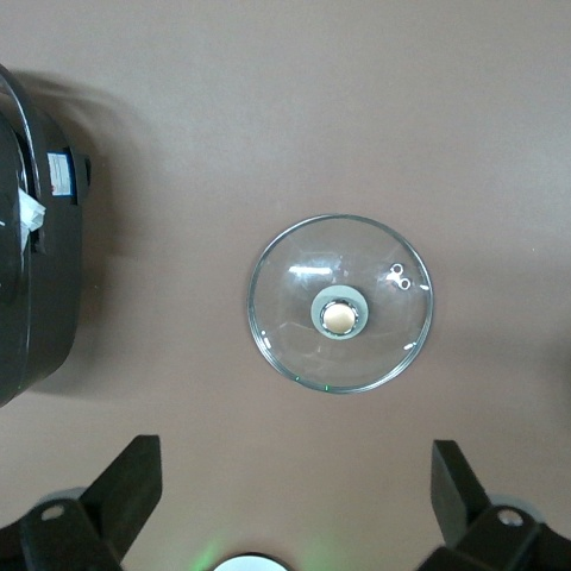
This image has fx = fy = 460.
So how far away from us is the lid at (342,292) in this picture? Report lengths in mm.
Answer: 575
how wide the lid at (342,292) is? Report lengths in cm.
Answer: 23.9
